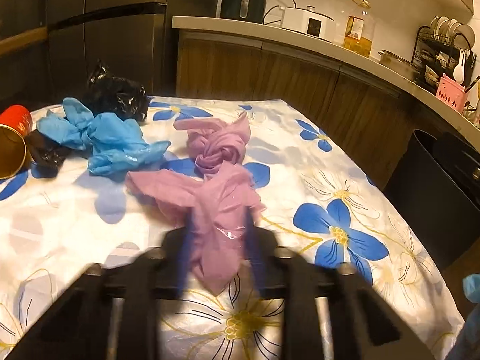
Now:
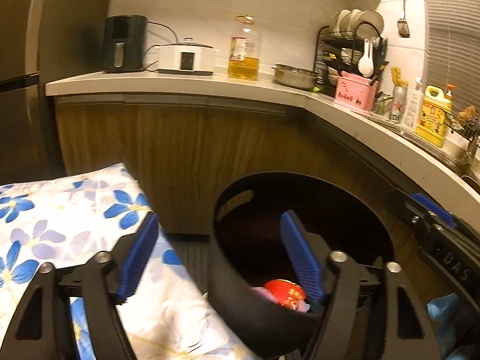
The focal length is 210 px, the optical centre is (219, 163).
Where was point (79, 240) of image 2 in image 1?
[293, 152]
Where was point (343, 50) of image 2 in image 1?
[441, 54]
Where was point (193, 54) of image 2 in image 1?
[320, 22]
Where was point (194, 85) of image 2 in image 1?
[332, 49]
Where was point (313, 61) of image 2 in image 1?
[411, 56]
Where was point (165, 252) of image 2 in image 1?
[366, 176]
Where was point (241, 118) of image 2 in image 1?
[364, 90]
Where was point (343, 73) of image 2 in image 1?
[444, 75]
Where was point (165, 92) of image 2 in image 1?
[306, 49]
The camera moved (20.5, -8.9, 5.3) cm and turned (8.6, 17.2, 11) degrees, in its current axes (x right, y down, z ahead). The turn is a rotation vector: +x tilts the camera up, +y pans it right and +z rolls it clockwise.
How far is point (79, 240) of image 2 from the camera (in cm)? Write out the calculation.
Match in image 1: (293, 152)
Lens distortion: too large to triangulate
Estimated depth ≈ 22.4 cm
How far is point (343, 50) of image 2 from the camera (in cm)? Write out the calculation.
Match in image 1: (441, 54)
Lens distortion: too large to triangulate
Estimated depth ≈ 83.4 cm
